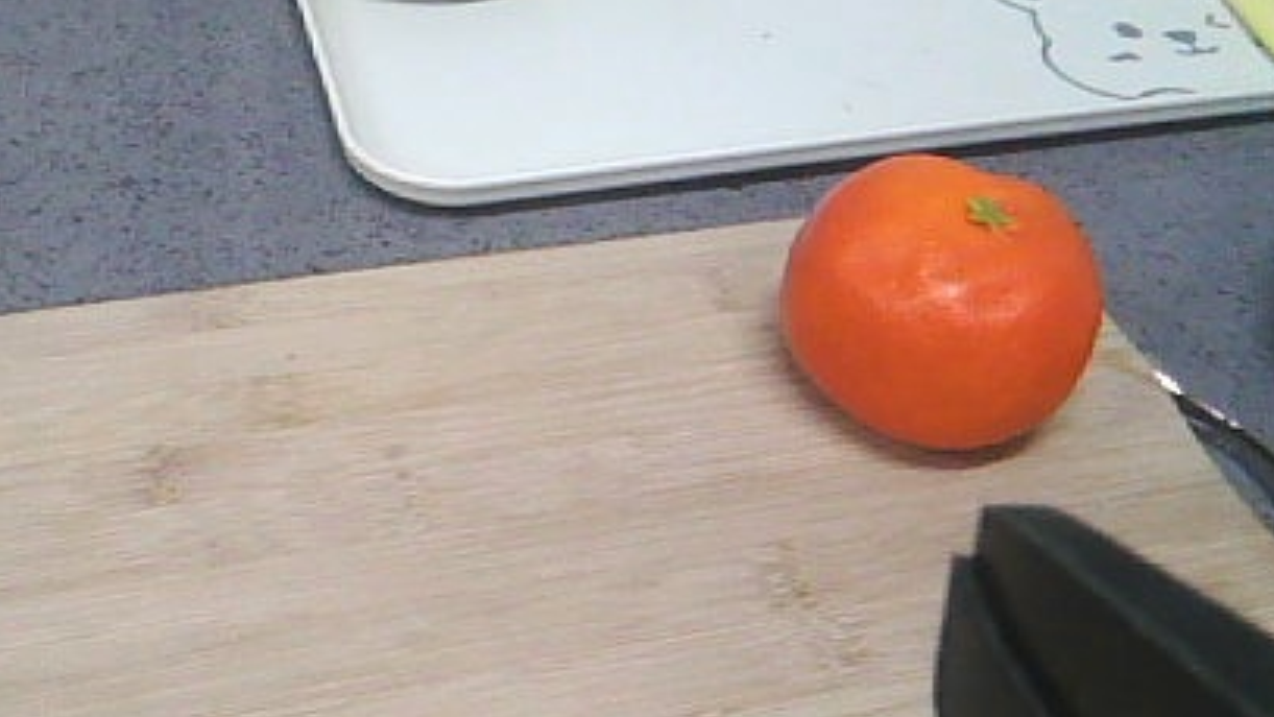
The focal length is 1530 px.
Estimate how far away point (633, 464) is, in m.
0.359
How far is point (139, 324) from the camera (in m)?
0.388
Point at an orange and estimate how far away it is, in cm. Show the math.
Pixel: (937, 308)
Edge pixels: (790, 253), (1090, 353)
Size in pixels = sqrt((1090 - 790)**2 + (353 - 253)**2) = 316 px
Physical size ~ 6.9 cm
Distance from the camera = focal length * physical size / size in pixels = 1530 * 6.9 / 316 = 33.4 cm
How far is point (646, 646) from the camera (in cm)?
31.9
